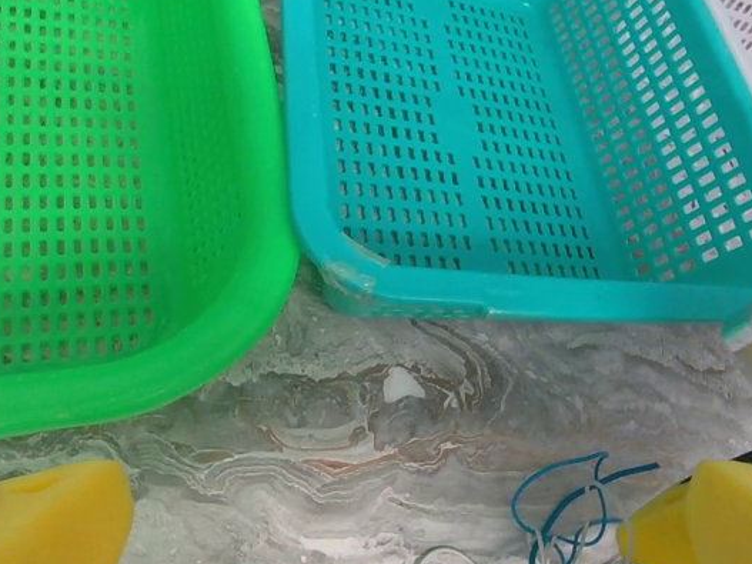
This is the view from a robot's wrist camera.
The vertical direction in the picture that takes the teal basket at [530, 134] to the green basket at [117, 252] is down.
In the frame, the green basket at [117, 252] relative to the teal basket at [530, 134] is on the left.
the depth move for the green basket at [117, 252] to reach the teal basket at [530, 134], relative to the camera, is farther
